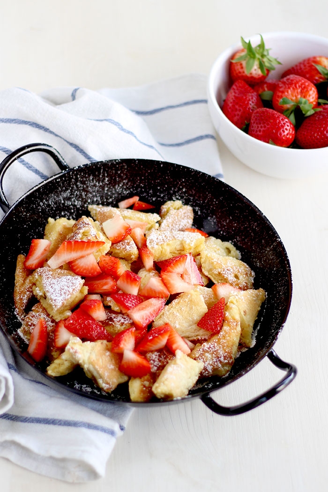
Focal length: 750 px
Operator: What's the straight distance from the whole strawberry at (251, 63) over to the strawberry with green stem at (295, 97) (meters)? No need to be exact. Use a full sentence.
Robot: As the crow flies, the whole strawberry at (251, 63) to the strawberry with green stem at (295, 97) is 0.05m.
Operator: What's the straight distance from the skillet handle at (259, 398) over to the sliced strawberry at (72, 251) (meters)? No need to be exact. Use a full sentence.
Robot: As the crow flies, the skillet handle at (259, 398) to the sliced strawberry at (72, 251) is 0.17m.
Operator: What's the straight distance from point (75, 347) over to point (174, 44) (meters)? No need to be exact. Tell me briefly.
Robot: As the crow flies, point (75, 347) to point (174, 44) is 0.38m.
